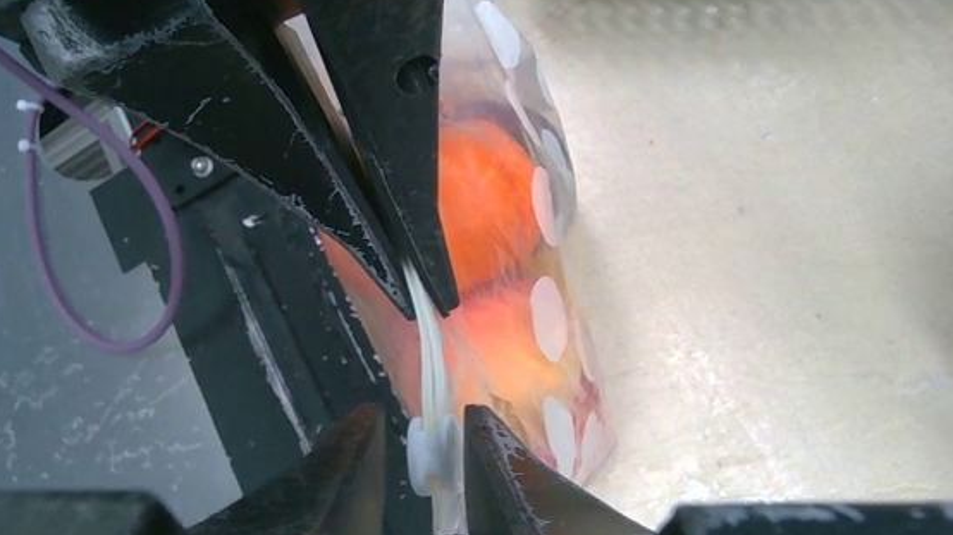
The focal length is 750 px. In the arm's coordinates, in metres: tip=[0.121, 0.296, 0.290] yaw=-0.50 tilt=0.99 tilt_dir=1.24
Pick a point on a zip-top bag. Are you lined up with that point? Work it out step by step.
Zip-top bag: pixel (547, 327)
Going straight down, the gripper lands at: (425, 416)
Offset right in the image ≈ 0.017 m
Offset up in the image ≈ 0.029 m
Image right, in the arm's axes = (cos(yaw), sin(yaw)) = (cos(-0.50), sin(-0.50)) = (0.878, -0.479)
Image up, in the arm's axes = (-sin(yaw), cos(yaw)) = (0.479, 0.878)
Move = offset right × image right + offset up × image up = 0.017 × (0.878, -0.479) + 0.029 × (0.479, 0.878) = (0.029, 0.017) m
New position = tip + move = (0.121, 0.296) + (0.029, 0.017) = (0.150, 0.313) m
Distance to move = √(0.029² + 0.017²) = 0.034 m
Lined up (within 0.02 m)? 0.034 ≥ 0.02, so no
